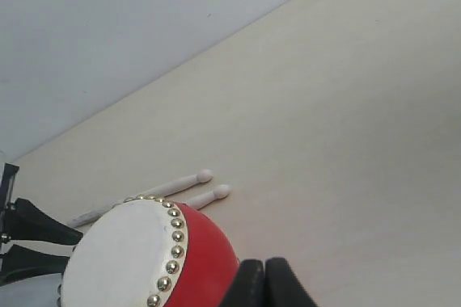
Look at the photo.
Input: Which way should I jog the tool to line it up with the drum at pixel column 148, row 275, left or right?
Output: Left.
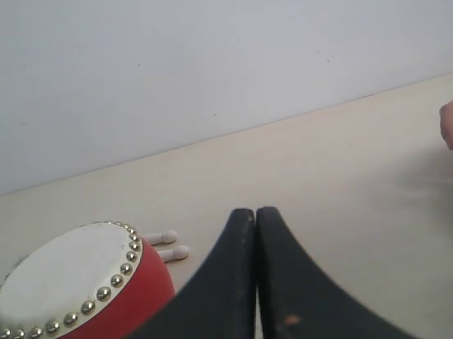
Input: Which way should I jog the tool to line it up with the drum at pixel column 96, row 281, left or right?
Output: Left.
